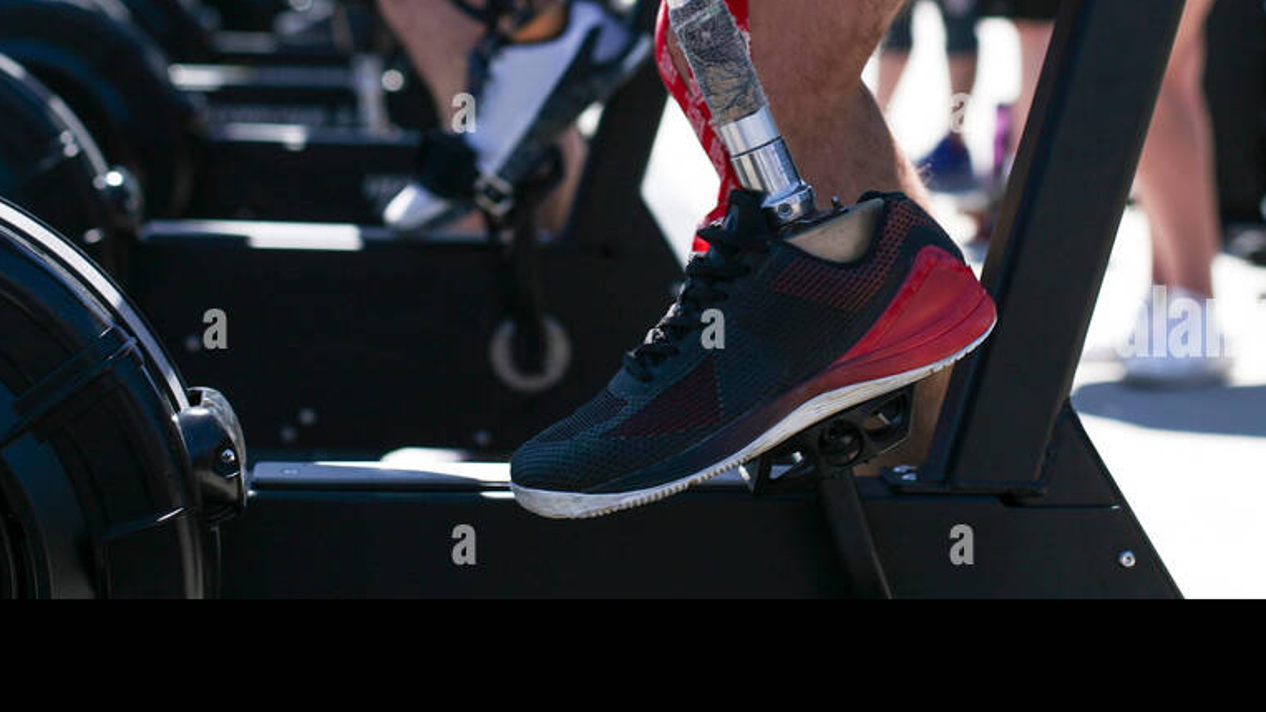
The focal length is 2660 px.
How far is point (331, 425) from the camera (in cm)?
274.1
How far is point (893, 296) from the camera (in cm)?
176.2
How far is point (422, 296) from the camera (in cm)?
279.5
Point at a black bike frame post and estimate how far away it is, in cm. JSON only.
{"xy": [1109, 60], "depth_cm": 190.9}
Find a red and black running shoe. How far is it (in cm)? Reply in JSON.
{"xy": [759, 356], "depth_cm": 175.4}
